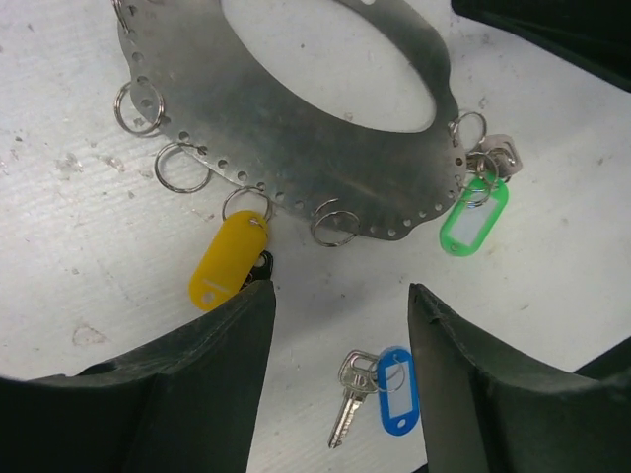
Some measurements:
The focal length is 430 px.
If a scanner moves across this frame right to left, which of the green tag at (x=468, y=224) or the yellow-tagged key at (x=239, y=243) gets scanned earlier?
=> The green tag
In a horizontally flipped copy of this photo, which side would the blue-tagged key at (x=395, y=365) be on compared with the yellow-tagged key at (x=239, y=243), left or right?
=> Left
